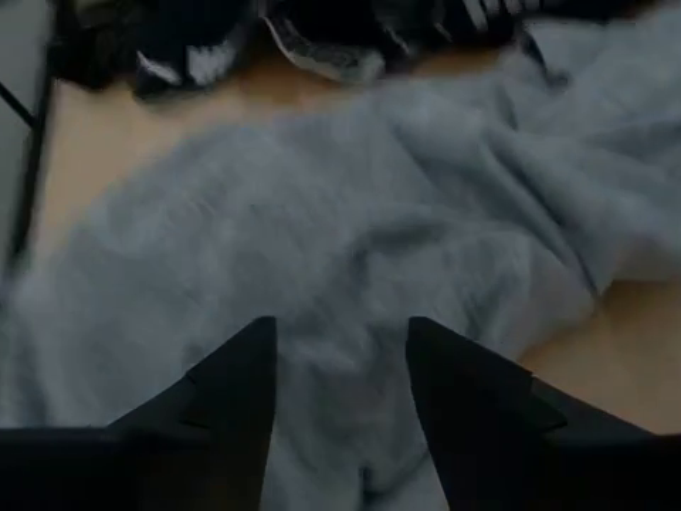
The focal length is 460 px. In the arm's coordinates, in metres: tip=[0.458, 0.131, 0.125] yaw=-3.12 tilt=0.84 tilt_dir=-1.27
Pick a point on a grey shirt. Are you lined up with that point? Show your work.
Grey shirt: at (380, 213)
Spot straight below the gripper: (388, 393)
Error right in the image ≈ 0.005 m
Error up in the image ≈ 0.078 m
Image right, in the arm's axes = (cos(yaw), sin(yaw)) = (cos(-3.12), sin(-3.12)) = (-1.000, -0.022)
Image up, in the arm's axes = (-sin(yaw), cos(yaw)) = (0.022, -1.000)
Move = error right × image right + error up × image up = 0.005 × (-1.000, -0.022) + 0.078 × (0.022, -1.000) = (-0.003, -0.078) m
Target = tip + move = (0.458, 0.131) + (-0.003, -0.078) = (0.455, 0.053) m
Distance to move = √((-0.003)² + (-0.078)²) = 0.078 m
Lined up (within 0.02 m)? 0.078 ≥ 0.02, so no
